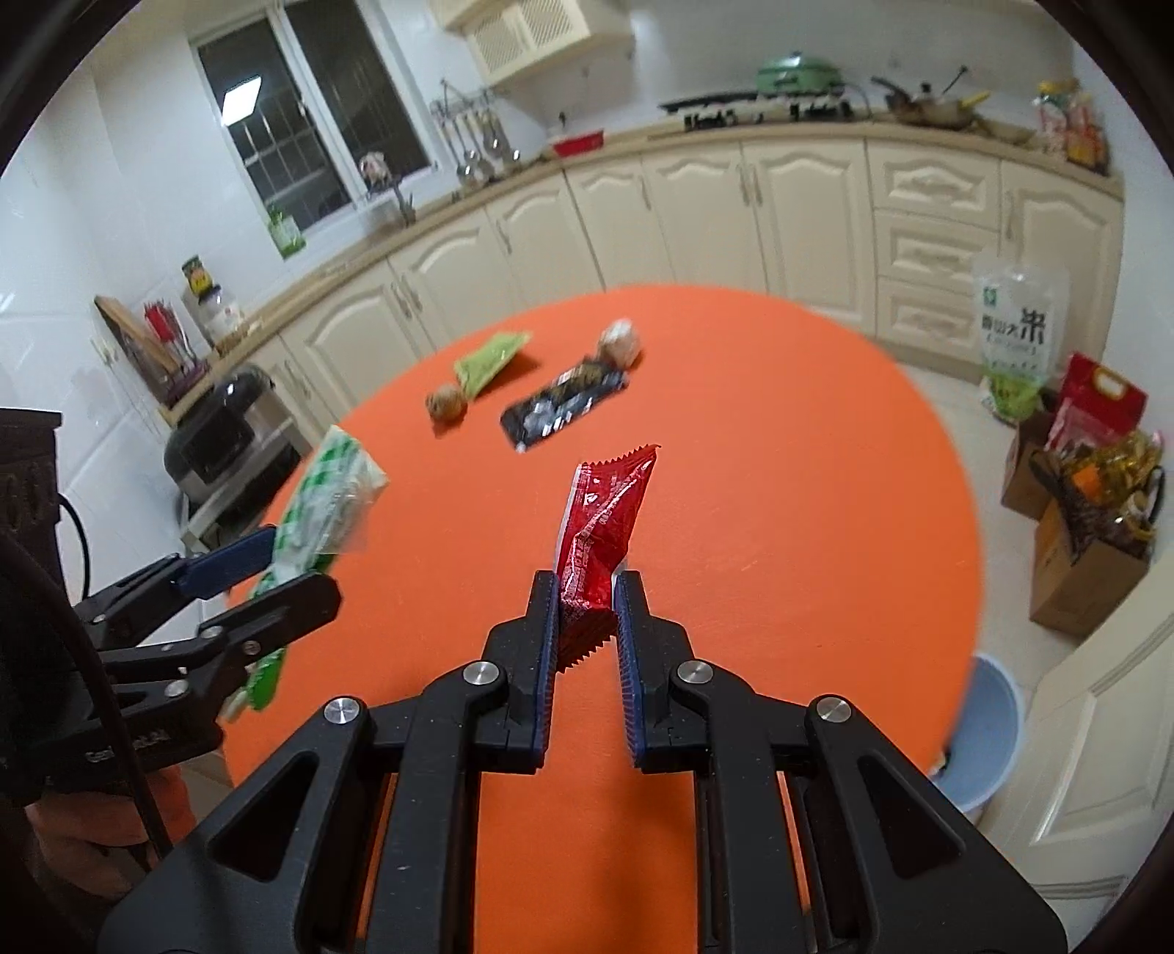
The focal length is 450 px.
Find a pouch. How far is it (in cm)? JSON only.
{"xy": [491, 362], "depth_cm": 38.8}
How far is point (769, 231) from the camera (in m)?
1.22
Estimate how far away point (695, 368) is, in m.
0.32
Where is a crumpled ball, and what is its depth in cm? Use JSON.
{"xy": [620, 344], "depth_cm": 32.8}
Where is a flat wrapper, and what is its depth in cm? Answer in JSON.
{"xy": [564, 407], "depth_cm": 32.2}
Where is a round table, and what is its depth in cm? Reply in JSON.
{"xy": [807, 514], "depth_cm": 20.0}
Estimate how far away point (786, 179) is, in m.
1.05
